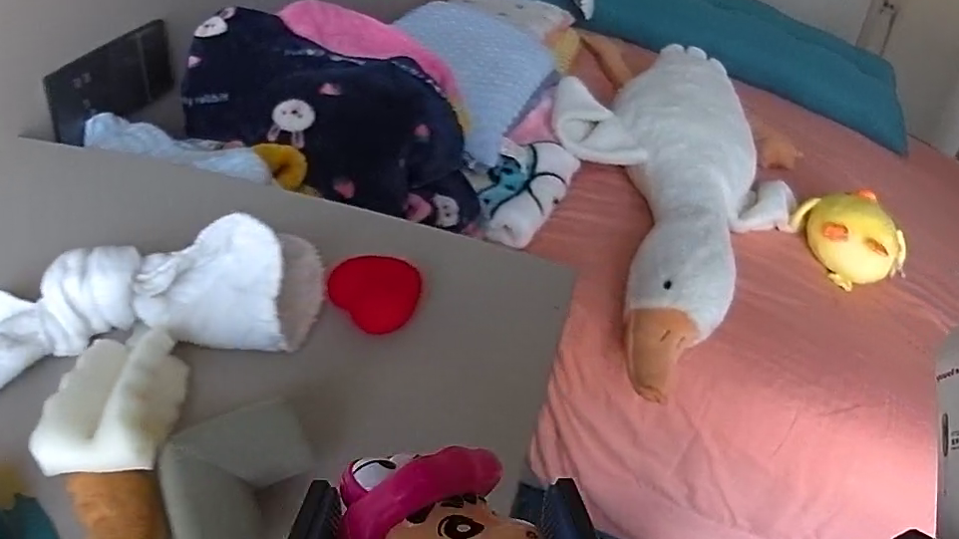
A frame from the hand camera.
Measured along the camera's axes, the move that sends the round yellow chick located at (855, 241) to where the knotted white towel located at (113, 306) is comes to 33 inches left, 7 inches down and 23 inches back.
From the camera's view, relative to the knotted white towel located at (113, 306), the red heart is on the right.
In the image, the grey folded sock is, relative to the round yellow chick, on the left.
